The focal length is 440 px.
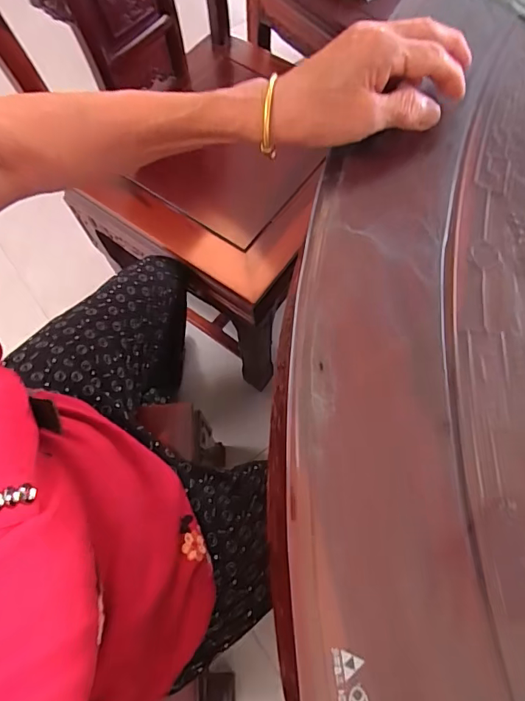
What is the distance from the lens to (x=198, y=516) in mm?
459

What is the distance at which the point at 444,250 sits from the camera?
0.279m

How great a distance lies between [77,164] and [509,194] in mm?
311

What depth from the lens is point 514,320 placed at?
27.0 centimetres

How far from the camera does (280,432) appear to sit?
0.347m

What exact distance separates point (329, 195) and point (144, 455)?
292 millimetres

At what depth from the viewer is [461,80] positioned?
286 millimetres

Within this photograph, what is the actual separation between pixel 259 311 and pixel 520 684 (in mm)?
520

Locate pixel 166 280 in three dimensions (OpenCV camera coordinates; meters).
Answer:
(-0.143, -0.108, 0.658)

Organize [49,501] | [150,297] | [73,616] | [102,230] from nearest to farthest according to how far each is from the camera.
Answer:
1. [73,616]
2. [49,501]
3. [150,297]
4. [102,230]

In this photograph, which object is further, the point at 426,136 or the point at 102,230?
the point at 102,230

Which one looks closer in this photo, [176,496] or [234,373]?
[176,496]

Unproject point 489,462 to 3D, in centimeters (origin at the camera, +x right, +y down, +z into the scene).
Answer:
(12.3, 5.9, 24.2)

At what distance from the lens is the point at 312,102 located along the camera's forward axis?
264 mm

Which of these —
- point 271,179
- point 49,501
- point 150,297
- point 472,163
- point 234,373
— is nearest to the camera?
point 49,501

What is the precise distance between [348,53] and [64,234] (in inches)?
40.34

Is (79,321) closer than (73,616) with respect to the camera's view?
No

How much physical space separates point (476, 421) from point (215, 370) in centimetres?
89.4

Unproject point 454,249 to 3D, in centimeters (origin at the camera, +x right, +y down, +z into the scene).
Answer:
(12.4, -6.7, 28.0)

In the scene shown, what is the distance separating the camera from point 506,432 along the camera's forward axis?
0.812 ft

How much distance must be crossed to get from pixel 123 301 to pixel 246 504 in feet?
1.009

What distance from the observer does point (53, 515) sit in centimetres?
26.9

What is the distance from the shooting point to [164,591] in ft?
1.267
